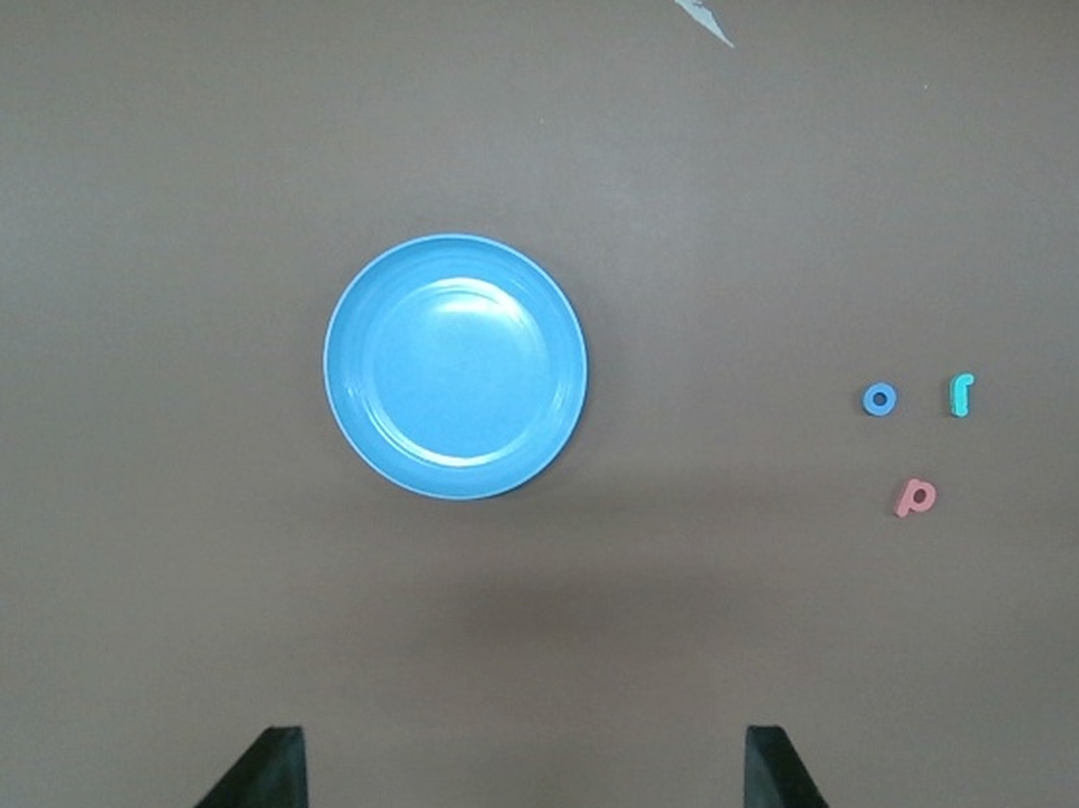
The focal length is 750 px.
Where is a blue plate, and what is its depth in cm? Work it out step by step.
Pixel: (456, 347)
Edge pixels: (455, 235), (455, 499)
Size in pixels = 499 - 235 = 264 px
Actual size ≈ 19.8 cm
Distance = focal length * actual size / size in pixels = 750 * 19.8 / 264 = 56.2 cm
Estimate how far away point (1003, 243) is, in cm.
55.8
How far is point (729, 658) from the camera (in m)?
0.618
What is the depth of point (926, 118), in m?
0.543
